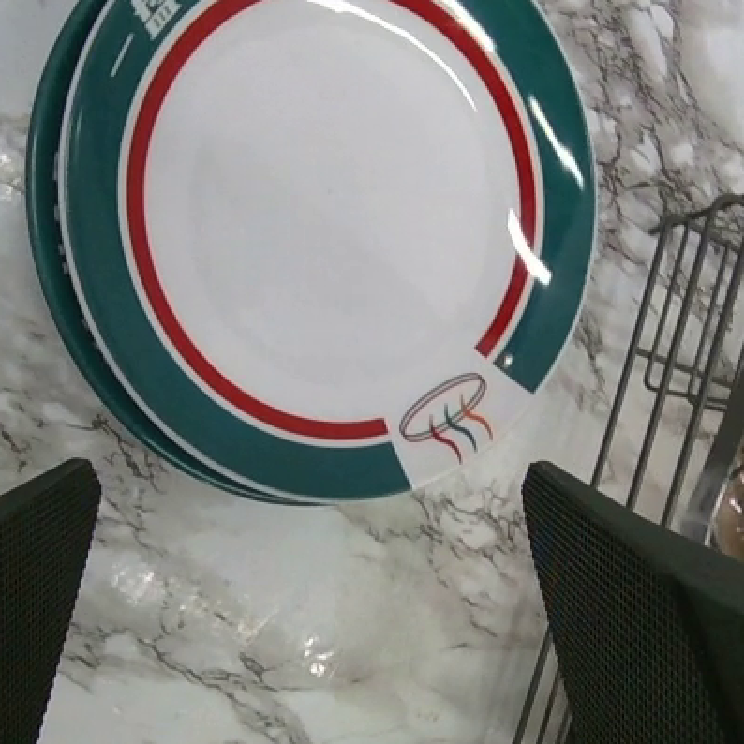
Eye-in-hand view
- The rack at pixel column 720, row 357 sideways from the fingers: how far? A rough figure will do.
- 20 cm right
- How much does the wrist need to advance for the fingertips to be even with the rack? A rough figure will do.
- about 17 cm
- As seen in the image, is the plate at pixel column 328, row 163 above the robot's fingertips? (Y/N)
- Y
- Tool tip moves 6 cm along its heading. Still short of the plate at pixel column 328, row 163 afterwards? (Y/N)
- Y
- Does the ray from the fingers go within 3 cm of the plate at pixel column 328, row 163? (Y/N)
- Y
